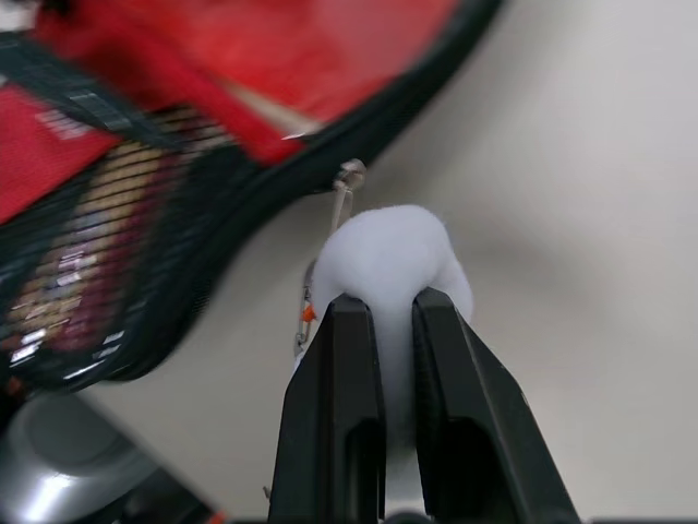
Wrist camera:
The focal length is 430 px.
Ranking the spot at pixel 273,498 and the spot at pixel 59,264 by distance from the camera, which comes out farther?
the spot at pixel 59,264
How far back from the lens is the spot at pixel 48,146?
Roughly 6.0 inches from the viewpoint.
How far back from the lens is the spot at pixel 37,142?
It's about 6.0 inches away.
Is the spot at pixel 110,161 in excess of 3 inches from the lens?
Yes.
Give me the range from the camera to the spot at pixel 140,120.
5.8 inches, roughly.
